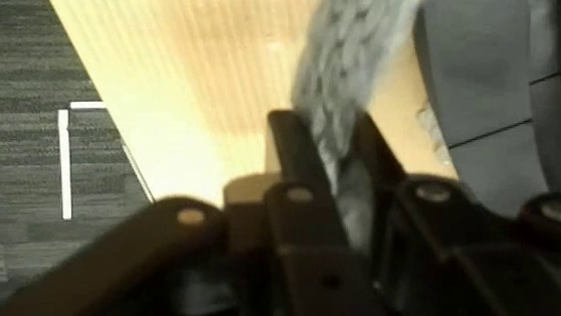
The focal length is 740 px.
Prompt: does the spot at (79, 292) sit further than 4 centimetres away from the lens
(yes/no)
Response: yes

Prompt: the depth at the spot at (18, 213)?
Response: 202.1 centimetres

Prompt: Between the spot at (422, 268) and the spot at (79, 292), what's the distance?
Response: 5.5 centimetres

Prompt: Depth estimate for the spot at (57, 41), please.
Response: 150.5 centimetres

